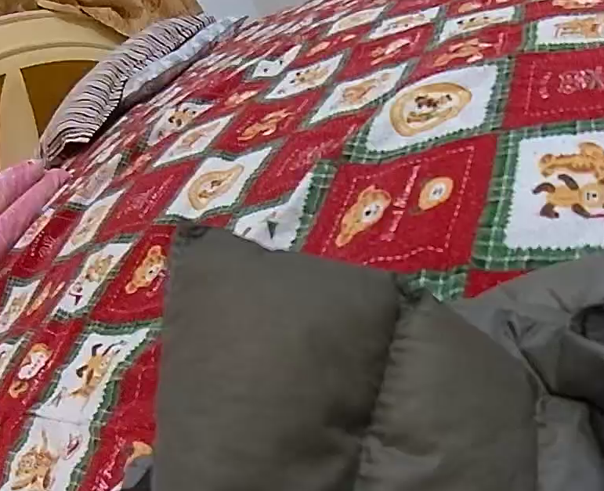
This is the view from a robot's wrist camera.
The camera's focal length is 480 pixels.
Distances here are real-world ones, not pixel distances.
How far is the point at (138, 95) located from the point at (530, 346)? 1160 millimeters
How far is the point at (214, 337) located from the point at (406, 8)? 613 millimeters
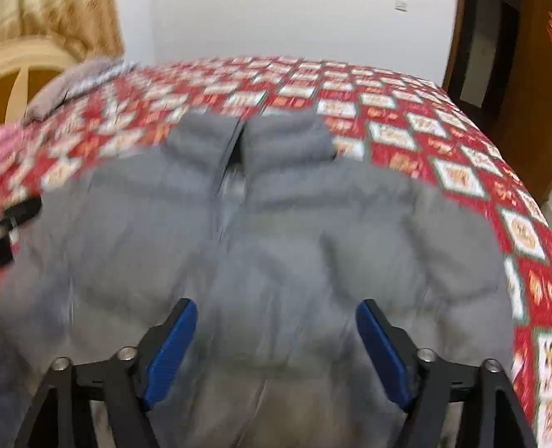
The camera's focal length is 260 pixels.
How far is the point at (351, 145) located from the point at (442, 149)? 188 millimeters
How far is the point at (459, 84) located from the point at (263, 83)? 3423 millimeters
